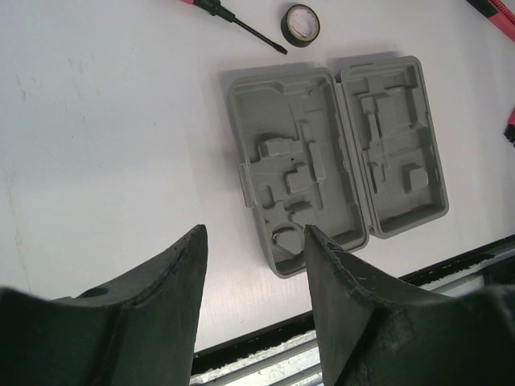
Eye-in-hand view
Input: Along the approach axis only, how far from the fingertips to the grey case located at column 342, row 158 (m)?
Output: ~0.169m.
Input: Left/right offset of the grey case with respect to the end effector (m)?
Output: Right 0.094m.
